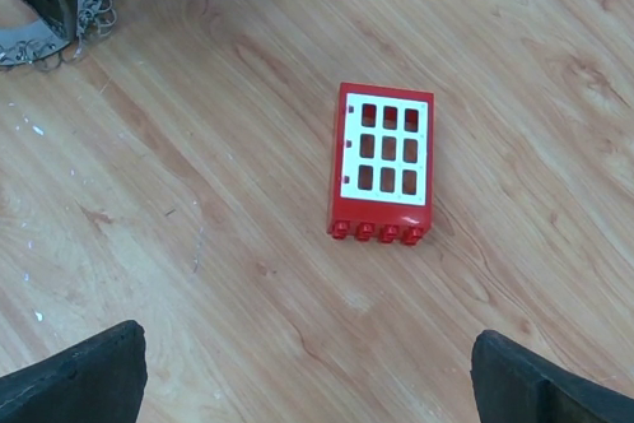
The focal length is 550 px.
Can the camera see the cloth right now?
no

